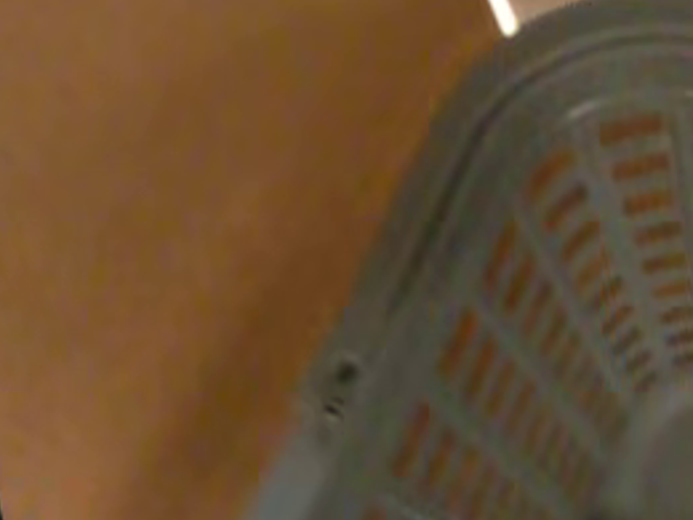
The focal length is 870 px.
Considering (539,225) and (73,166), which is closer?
(539,225)

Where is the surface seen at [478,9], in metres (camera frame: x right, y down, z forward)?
(0.086, -0.164, 0.551)

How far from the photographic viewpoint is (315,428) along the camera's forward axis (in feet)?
0.87

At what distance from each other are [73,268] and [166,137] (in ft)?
0.23

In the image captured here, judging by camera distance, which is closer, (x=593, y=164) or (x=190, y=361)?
(x=593, y=164)

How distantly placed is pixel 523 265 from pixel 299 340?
214 millimetres

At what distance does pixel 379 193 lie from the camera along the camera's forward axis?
1.718 ft

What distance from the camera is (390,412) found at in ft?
0.90

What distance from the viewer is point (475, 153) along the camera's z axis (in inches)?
11.28

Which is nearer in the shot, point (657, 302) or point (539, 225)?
point (539, 225)

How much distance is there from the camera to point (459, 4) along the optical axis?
0.54m

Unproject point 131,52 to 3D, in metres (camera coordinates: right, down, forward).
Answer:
(-0.092, -0.090, 0.379)

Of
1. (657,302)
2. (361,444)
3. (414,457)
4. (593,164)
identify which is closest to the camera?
(361,444)

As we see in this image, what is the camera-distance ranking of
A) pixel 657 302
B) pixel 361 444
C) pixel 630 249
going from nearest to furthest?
pixel 361 444, pixel 630 249, pixel 657 302

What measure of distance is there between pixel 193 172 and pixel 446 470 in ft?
0.64

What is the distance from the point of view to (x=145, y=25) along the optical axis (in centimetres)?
38.0

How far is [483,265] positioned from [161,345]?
7.88 inches

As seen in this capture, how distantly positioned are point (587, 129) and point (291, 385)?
271 mm

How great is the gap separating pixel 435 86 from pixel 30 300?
275 mm

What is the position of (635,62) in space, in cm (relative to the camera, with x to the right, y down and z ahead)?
(9.7, -6.6, 27.9)

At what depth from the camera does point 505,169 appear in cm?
29.1

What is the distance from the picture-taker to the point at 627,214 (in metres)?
0.34

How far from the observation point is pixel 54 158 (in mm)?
368
